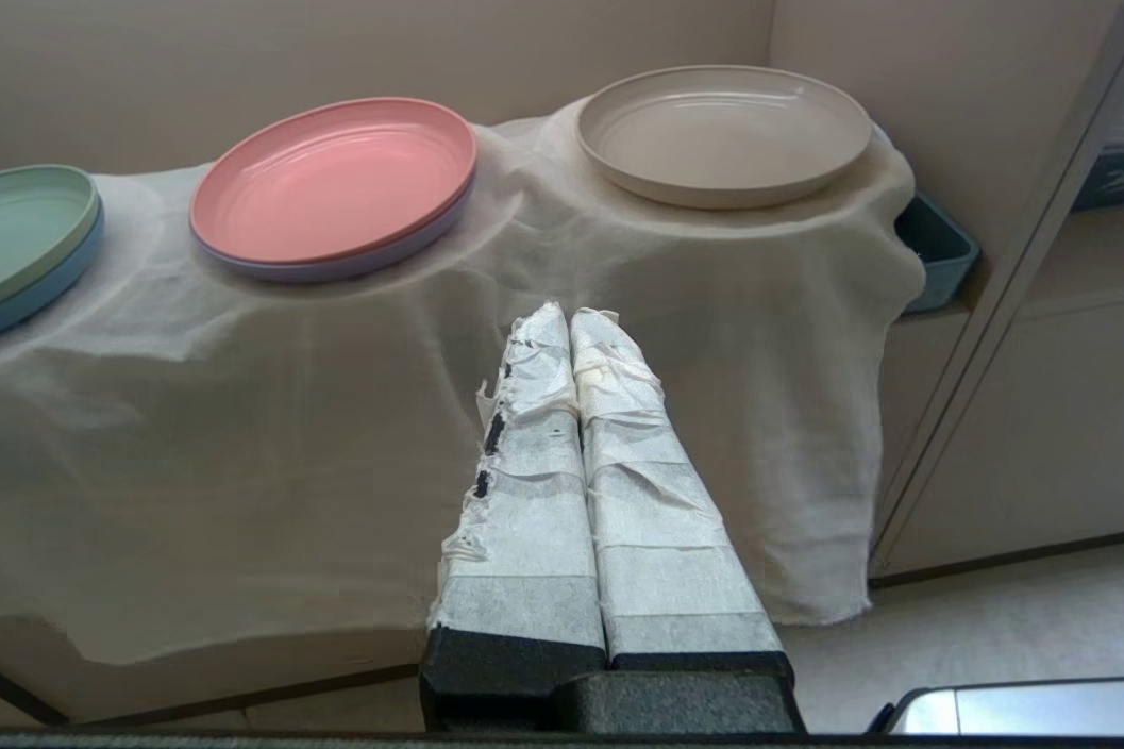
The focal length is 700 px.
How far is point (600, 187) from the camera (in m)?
0.460
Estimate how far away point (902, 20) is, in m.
0.486
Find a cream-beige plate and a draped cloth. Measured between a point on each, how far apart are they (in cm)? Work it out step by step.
Cream-beige plate: at (722, 133), depth: about 50.5 cm
Draped cloth: at (254, 431), depth: about 41.5 cm
Difference across the image: about 37.3 cm
Depth difference = 50.5 - 41.5 = 9.0 cm
Straight-line distance = sqrt(difference across the image^2 + depth difference^2) = sqrt(37.3^2 + 9.0^2) = 38.4 cm
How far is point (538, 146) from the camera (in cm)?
52.7
